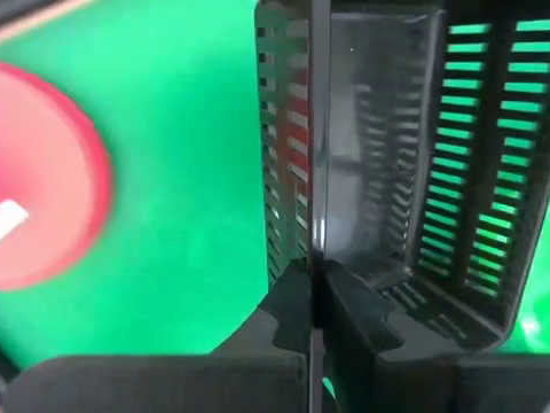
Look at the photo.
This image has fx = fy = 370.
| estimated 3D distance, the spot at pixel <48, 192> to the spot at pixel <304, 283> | 8.2 in |
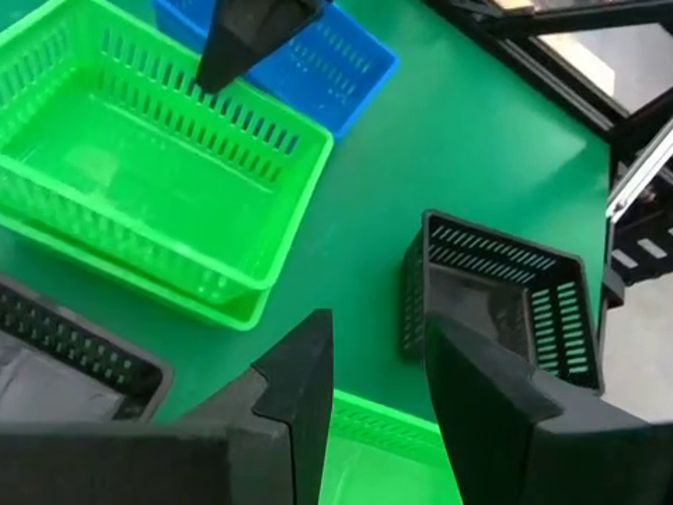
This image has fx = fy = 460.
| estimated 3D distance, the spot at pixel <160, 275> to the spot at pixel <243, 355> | 3.1 in |
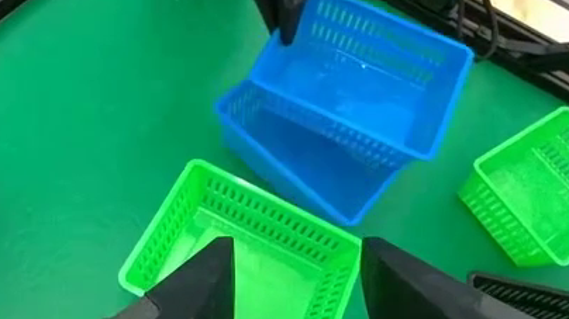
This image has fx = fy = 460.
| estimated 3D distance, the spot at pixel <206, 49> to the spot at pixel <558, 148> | 15.1 in |
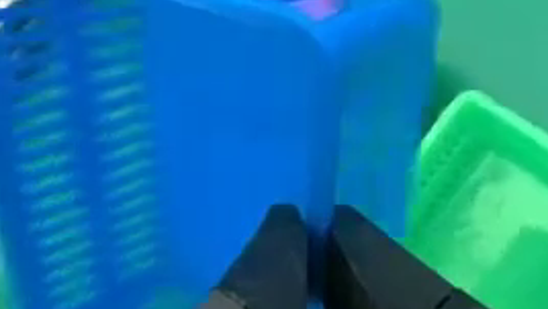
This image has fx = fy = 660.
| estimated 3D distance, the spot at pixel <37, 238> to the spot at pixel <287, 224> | 5.1 in |
